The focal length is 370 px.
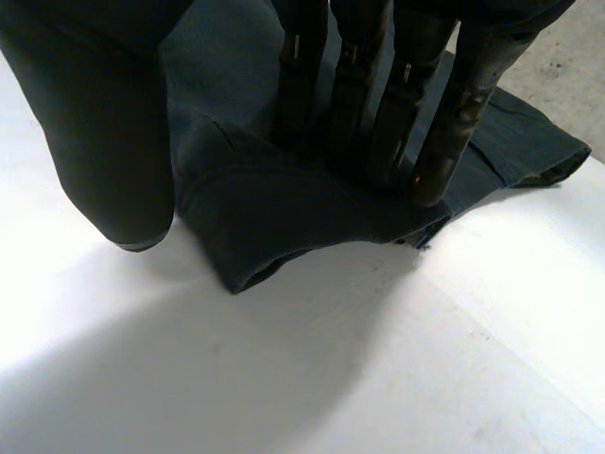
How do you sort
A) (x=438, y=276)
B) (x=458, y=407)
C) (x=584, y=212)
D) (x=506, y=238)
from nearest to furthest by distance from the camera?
(x=458, y=407) < (x=438, y=276) < (x=506, y=238) < (x=584, y=212)

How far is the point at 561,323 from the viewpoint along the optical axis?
0.188m

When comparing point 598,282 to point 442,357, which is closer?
point 442,357

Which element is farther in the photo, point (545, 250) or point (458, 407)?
point (545, 250)

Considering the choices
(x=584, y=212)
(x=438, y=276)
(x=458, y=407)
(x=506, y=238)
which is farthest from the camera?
(x=584, y=212)

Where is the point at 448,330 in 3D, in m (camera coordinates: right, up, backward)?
(0.062, -0.045, -0.155)

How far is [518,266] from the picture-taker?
21.1 centimetres

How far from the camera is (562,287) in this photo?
0.214 meters

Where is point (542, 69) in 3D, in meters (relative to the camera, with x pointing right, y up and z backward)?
(0.366, 0.233, -0.556)

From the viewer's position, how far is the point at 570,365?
16.7cm

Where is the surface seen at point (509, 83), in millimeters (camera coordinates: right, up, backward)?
(334, 223, -586)

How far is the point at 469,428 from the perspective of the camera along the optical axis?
0.128 meters

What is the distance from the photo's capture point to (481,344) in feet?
0.512

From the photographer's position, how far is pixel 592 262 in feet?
0.831

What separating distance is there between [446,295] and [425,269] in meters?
0.015

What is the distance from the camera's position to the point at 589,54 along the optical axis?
0.518 meters

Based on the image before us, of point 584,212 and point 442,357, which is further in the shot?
point 584,212

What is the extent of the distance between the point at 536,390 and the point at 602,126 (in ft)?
1.820

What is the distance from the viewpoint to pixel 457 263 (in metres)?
0.189

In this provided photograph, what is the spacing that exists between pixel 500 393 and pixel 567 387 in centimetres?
3.9

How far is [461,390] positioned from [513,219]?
0.153m

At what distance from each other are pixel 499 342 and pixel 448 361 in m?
0.033

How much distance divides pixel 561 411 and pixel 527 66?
1.902 ft
